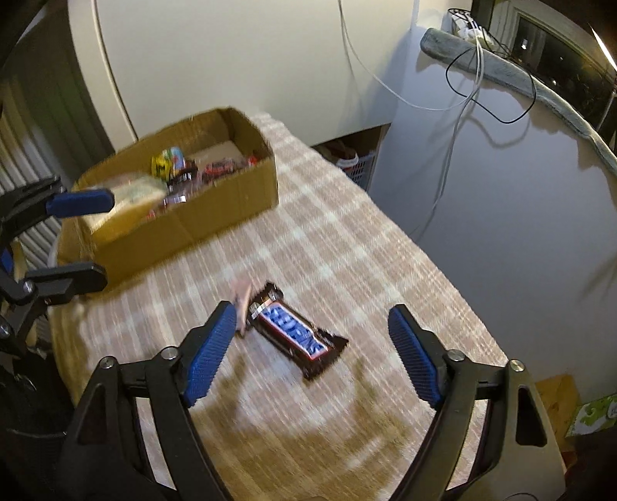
Operator: Report the depth value at the point at 480,179. Measure in centimeters.
Robot: about 45.5 centimeters
Operator: What depth would a depth sensor at the camera report for the point at 434,249 in centimeters?
Robot: about 70.9 centimeters
Operator: What is the distance between the camera and the point at 186,209 in centimeters?
Robot: about 18.4 centimeters
Operator: Give me the range from the camera to the point at 236,226. Measure in centimeters.
Robot: about 24.2 centimeters
Operator: If I'm looking through this camera, how far away is the point at 377,257 in centimeters?
Robot: about 22.2 centimeters
Operator: Is the gap between the camera and the point at 194,121 smaller than 60 centimeters? Answer yes or no.
Robot: yes
